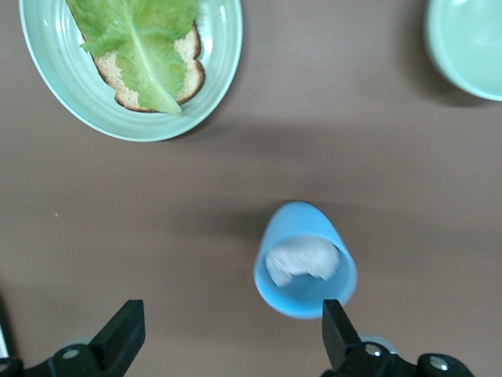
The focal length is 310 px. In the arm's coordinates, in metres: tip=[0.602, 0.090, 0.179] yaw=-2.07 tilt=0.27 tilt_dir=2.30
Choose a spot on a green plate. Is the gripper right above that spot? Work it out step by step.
Green plate: pixel (67, 68)
Spot straight below the gripper: (258, 194)
Error right in the picture ≈ -0.185 m
Error up in the picture ≈ 0.131 m
Picture right, in the arm's axes = (cos(yaw), sin(yaw)) = (cos(-2.07), sin(-2.07)) = (-0.479, -0.878)
Picture up, in the arm's axes = (-sin(yaw), cos(yaw)) = (0.878, -0.479)
Move = error right × picture right + error up × picture up = -0.185 × (-0.479, -0.878) + 0.131 × (0.878, -0.479) = (0.204, 0.100) m
Target = tip + move = (0.602, 0.090) + (0.204, 0.100) = (0.806, 0.190) m
Length of the move = √(0.204² + 0.100²) = 0.227 m
Lined up (within 0.02 m)? 0.227 ≥ 0.02, so no
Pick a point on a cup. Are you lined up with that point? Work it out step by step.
Cup: pixel (299, 300)
Spot straight below the gripper: (258, 194)
Error right in the picture ≈ 0.043 m
Error up in the picture ≈ -0.075 m
Picture right, in the arm's axes = (cos(yaw), sin(yaw)) = (cos(-2.07), sin(-2.07)) = (-0.479, -0.878)
Picture up, in the arm's axes = (-sin(yaw), cos(yaw)) = (0.878, -0.479)
Move = error right × picture right + error up × picture up = 0.043 × (-0.479, -0.878) + (-0.075) × (0.878, -0.479) = (-0.086, -0.002) m
Target = tip + move = (0.602, 0.090) + (-0.086, -0.002) = (0.516, 0.088) m
Length of the move = √((-0.086)² + (-0.002)²) = 0.086 m
Lined up (within 0.02 m)? 0.086 ≥ 0.02, so no
